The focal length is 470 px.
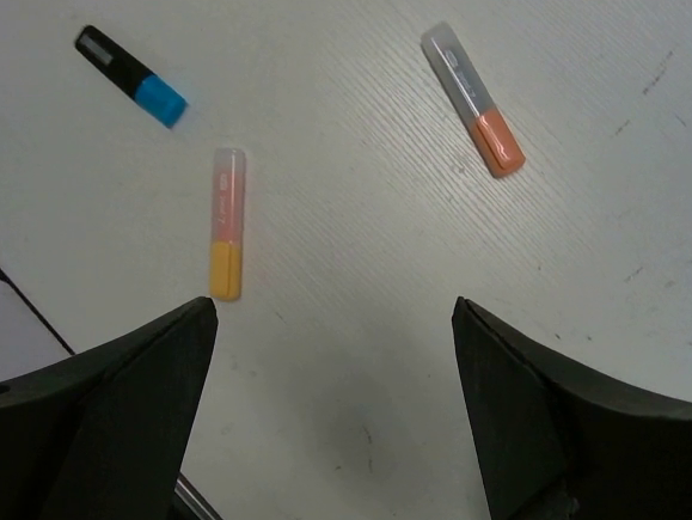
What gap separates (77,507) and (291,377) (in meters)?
0.299

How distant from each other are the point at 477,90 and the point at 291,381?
0.853 ft

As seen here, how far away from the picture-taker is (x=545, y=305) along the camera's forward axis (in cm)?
33.9

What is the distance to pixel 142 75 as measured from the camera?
14.38 inches

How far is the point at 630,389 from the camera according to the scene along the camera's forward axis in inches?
3.12

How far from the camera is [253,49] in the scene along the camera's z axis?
364 millimetres

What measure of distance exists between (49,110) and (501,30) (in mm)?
370

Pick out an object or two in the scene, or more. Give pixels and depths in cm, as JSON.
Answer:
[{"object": "pink-and-yellow marker", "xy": [225, 238], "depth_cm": 36.2}, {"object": "black-and-blue marker", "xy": [133, 77], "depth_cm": 36.6}, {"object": "orange-capped grey marker", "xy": [473, 99], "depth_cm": 32.7}]

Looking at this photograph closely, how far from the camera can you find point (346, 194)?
0.358 meters

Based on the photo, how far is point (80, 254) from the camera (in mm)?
397

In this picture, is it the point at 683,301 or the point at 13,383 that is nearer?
the point at 13,383

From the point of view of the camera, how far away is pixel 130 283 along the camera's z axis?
1.283ft

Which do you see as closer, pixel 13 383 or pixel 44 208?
pixel 13 383

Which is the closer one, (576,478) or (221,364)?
(576,478)

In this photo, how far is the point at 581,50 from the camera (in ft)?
1.069

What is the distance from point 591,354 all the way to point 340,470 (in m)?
0.210

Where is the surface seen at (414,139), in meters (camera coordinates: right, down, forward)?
(0.051, -0.090, 0.348)

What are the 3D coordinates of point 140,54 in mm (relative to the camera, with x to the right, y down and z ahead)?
(-167, -167, 379)
